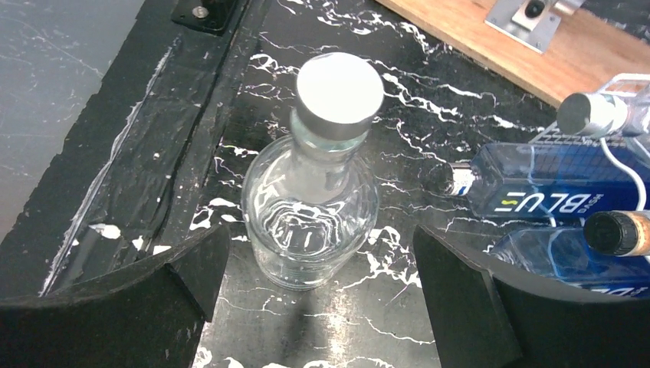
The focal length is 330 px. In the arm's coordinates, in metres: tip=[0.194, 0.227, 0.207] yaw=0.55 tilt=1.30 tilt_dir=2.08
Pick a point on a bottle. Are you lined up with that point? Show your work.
Bottle: pixel (310, 197)
Spot straight below the gripper: (306, 260)
Offset right in the picture ≈ -0.002 m
Offset up in the picture ≈ 0.026 m
Picture right, in the arm's axes = (cos(yaw), sin(yaw)) = (cos(0.55), sin(0.55)) = (0.853, 0.523)
Picture up, in the arm's axes = (-sin(yaw), cos(yaw)) = (-0.523, 0.853)
Move = offset right × picture right + offset up × picture up = -0.002 × (0.853, 0.523) + 0.026 × (-0.523, 0.853) = (-0.015, 0.021) m
Target = tip + move = (0.194, 0.227) + (-0.015, 0.021) = (0.179, 0.248) m
Length of the move = √((-0.015)² + 0.021²) = 0.026 m
Lined up (within 0.02 m)? 0.026 ≥ 0.02, so no
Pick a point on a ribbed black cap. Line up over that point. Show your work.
Ribbed black cap: pixel (610, 228)
Spot straight below the gripper: (306, 260)
Offset right in the picture ≈ 0.191 m
Offset up in the picture ≈ 0.017 m
Picture right, in the arm's axes = (cos(yaw), sin(yaw)) = (cos(0.55), sin(0.55)) = (0.853, 0.523)
Picture up, in the arm's axes = (-sin(yaw), cos(yaw)) = (-0.523, 0.853)
Move = offset right × picture right + offset up × picture up = 0.191 × (0.853, 0.523) + 0.017 × (-0.523, 0.853) = (0.154, 0.114) m
Target = tip + move = (0.194, 0.227) + (0.154, 0.114) = (0.348, 0.341) m
Length of the move = √(0.154² + 0.114²) = 0.192 m
Lined up to begin with (within 0.02 m)? 0.192 ≥ 0.02, so no
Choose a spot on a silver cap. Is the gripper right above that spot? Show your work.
Silver cap: pixel (339, 84)
Spot straight below the gripper: (306, 260)
Offset right in the picture ≈ 0.000 m
Offset up in the picture ≈ 0.041 m
Picture right, in the arm's axes = (cos(yaw), sin(yaw)) = (cos(0.55), sin(0.55)) = (0.853, 0.523)
Picture up, in the arm's axes = (-sin(yaw), cos(yaw)) = (-0.523, 0.853)
Move = offset right × picture right + offset up × picture up = 0.000 × (0.853, 0.523) + 0.041 × (-0.523, 0.853) = (-0.021, 0.035) m
Target = tip + move = (0.194, 0.227) + (-0.021, 0.035) = (0.173, 0.262) m
Length of the move = √((-0.021)² + 0.035²) = 0.041 m
Lined up (within 0.02 m)? 0.041 ≥ 0.02, so no
